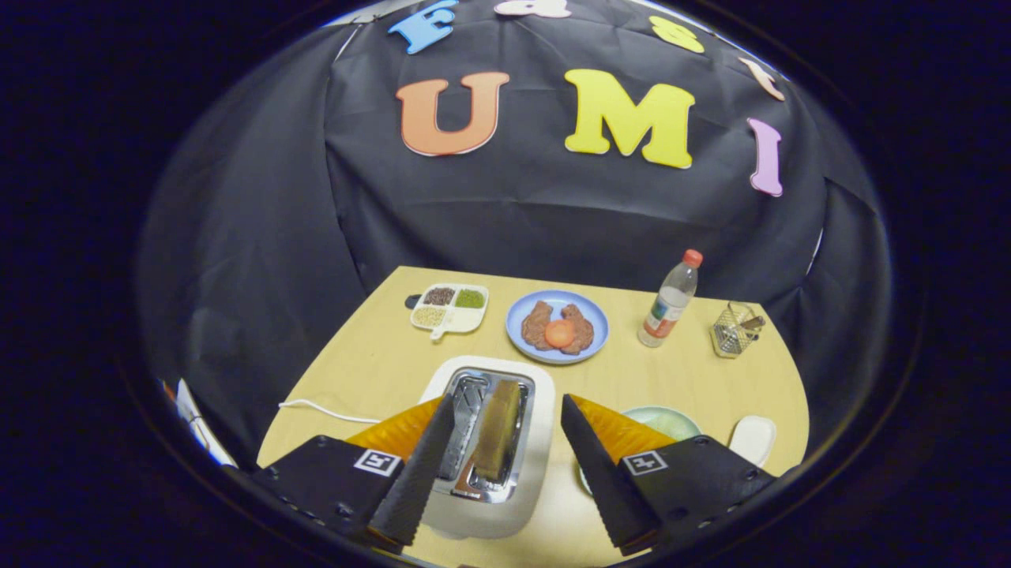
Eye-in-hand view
What's the minimum gripper opening that fits around the white divided tray? I need it in cm. Digits only. 15.8
What is the Euclidean distance between the wooden table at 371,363 and the blue plate at 588,312? I need it in cm. Digits only. 45.6
What's the depth of the white toaster in this frame? I need it in cm. Digits only. 14.8
Give the 3D distance separating the pale green plate at 672,418 and the white divided tray at 450,319. I need it in cm. Digits only. 45.6
